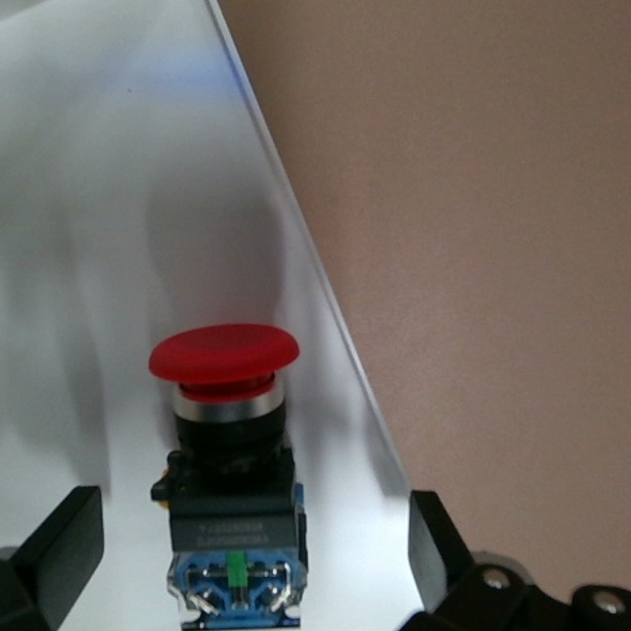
the button near <226, 460> gripper-relative location (m; count left and down and forward as positive): +0.007, -0.026, -0.029
